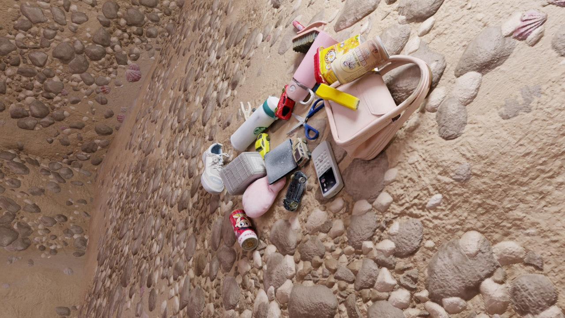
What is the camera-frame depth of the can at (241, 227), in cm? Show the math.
Opposite edges: (235, 210), (252, 250)
True size parallel to the image plane ≈ 12.7 cm
Size in the image = √((252 - 235)² + (250 - 210)²) = 43 px
Focal length ≈ 410 px
Depth = focal length × true size / size in the image = 410 × 12.7 / 43 = 121.1 cm
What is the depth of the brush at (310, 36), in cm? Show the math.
Opposite edges: (292, 24), (326, 24)
True size parallel to the image plane ≈ 10.2 cm
Size in the image = 326 - 292 = 34 px
Depth = focal length × true size / size in the image = 410 × 10.2 / 34 = 123.0 cm
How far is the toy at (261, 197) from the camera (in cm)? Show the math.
Opposite edges: (284, 177), (257, 217)
True size parallel to the image plane ≈ 13.6 cm
Size in the image = √((284 - 257)² + (217 - 177)²) = 48 px
Depth = focal length × true size / size in the image = 410 × 13.6 / 48 = 116.2 cm
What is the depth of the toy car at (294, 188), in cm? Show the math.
Opposite edges: (301, 170), (288, 210)
True size parallel to the image plane ≈ 10.7 cm
Size in the image = √((301 - 288)² + (210 - 170)²) = 42 px
Depth = focal length × true size / size in the image = 410 × 10.7 / 42 = 104.5 cm
